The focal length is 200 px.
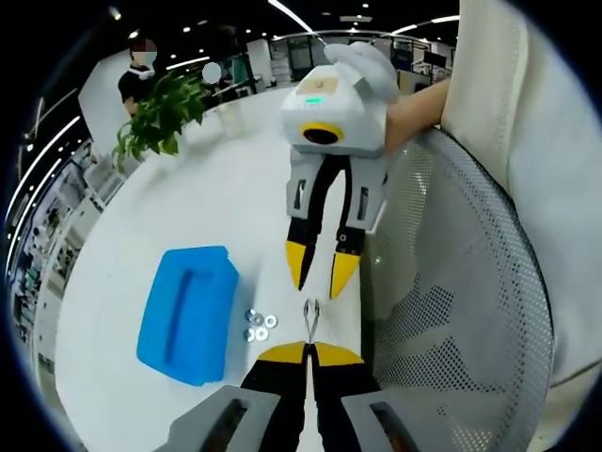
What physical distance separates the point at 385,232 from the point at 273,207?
0.19m

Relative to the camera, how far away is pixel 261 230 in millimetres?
311

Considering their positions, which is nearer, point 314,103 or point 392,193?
point 314,103

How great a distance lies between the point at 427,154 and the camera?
0.20 meters

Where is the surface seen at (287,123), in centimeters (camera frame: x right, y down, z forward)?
(-1.5, -7.4, 10.5)

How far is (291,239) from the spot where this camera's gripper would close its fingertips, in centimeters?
9.3

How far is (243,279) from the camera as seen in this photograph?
263 millimetres

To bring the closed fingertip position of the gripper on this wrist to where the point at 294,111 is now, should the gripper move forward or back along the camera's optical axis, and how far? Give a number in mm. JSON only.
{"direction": "back", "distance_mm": 21}

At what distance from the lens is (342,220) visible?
0.16 meters

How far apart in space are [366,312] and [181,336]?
26.3 cm

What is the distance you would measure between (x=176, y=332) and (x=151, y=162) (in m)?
0.99

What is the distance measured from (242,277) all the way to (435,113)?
0.33 metres

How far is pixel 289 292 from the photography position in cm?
24.4

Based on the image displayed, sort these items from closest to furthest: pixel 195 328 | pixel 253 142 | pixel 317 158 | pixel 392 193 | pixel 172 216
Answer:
pixel 317 158 < pixel 195 328 < pixel 392 193 < pixel 172 216 < pixel 253 142

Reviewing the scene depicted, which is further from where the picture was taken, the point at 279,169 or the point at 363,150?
the point at 279,169

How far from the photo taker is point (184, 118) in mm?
433

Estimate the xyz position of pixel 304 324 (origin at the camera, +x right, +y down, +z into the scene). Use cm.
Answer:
(-0.9, 9.1, 21.7)

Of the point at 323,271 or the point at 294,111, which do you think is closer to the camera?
the point at 294,111

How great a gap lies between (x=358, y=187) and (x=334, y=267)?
7.0cm

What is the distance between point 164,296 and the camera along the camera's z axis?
22.2 centimetres

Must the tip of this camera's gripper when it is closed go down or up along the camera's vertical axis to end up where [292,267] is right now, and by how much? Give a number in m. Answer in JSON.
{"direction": "up", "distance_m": 0.038}

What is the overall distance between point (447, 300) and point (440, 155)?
0.16m

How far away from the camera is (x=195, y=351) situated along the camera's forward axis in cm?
20.0

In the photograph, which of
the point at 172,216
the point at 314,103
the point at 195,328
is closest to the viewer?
the point at 314,103

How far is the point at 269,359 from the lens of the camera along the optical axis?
3.13 inches

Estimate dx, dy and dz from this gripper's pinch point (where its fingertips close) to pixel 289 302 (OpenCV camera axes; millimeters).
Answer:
(-32, 11, 120)

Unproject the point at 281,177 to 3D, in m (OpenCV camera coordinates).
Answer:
(-0.064, -0.140, 0.390)
